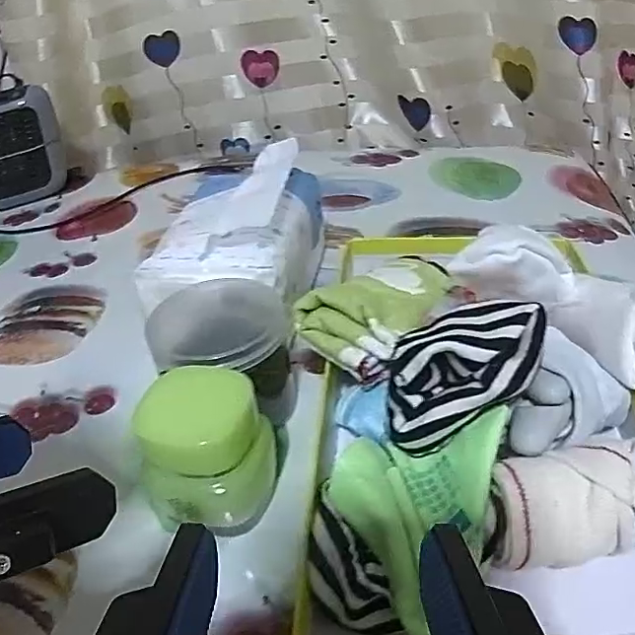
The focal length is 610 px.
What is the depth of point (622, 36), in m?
0.577
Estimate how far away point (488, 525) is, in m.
0.218
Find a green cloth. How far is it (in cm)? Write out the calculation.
Pixel: (390, 494)
Edges: (329, 499), (483, 529)
Apparent span = sqrt((483 - 329)^2 + (529 - 499)^2) = 157 px
True span ≈ 5.8 cm
Distance = focal length * true span / apparent span = 610 * 5.8 / 157 = 22.5 cm
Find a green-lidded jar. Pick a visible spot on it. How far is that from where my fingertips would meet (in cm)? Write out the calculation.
Where the fingertips would meet: pixel (317, 556), depth ≈ 12.9 cm
Green-lidded jar: pixel (209, 455), depth ≈ 23.0 cm
Forward = object depth - fingertip depth = 23.0 - 12.9 = 10.1 cm
Right of the fingertips ≈ -4.0 cm
Down from the fingertips ≈ -1.1 cm
Straight-line distance = sqrt(forward^2 + right^2 + down^2) = sqrt(10.1^2 + (-4.0)^2 + (-1.1)^2) = 10.9 cm
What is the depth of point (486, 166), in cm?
54.9
